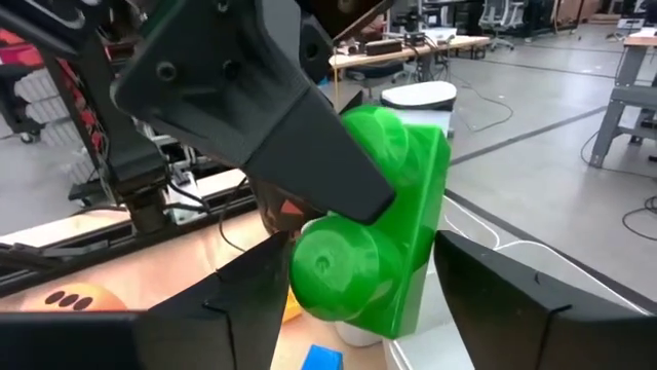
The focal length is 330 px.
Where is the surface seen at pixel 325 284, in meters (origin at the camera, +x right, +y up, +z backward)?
(-0.001, -0.025, -0.084)

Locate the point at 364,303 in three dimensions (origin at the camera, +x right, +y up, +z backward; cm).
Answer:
(0.9, -3.0, -8.5)

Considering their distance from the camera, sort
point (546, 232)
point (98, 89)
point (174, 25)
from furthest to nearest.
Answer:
point (546, 232)
point (98, 89)
point (174, 25)

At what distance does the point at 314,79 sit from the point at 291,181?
0.299 ft

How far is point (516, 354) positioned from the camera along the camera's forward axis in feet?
0.213

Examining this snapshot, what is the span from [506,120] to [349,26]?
11.303ft

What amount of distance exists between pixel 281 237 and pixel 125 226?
0.550 metres

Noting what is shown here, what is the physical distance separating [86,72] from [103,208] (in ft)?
1.005

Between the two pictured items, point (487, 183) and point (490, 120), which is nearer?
point (487, 183)

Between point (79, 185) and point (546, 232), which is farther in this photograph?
point (79, 185)

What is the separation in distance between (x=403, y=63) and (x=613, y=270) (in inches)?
94.64

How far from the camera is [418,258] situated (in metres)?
0.093

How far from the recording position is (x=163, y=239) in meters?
0.529

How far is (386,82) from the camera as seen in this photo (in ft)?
11.126

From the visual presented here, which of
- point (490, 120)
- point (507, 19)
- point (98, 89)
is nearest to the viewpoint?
point (98, 89)

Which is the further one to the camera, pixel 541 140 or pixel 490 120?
pixel 490 120

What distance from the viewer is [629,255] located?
60.91 inches

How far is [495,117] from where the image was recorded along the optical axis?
10.580 ft

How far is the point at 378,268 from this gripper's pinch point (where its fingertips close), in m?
0.026

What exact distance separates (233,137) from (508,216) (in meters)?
2.093

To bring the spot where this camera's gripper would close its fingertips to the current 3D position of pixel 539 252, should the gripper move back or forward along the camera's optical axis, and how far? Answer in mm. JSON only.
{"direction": "forward", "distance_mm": 237}

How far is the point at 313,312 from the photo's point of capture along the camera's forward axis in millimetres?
88

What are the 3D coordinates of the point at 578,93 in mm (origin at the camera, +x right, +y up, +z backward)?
(2764, 1046, -3640)

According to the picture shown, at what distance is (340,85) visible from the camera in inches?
146.39

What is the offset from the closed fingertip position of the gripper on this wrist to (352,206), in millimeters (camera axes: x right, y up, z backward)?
(-5, 14, 25)

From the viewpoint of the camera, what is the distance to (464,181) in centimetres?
225.5

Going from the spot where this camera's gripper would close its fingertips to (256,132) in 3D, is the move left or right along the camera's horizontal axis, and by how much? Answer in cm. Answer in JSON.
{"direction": "left", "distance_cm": 3.1}
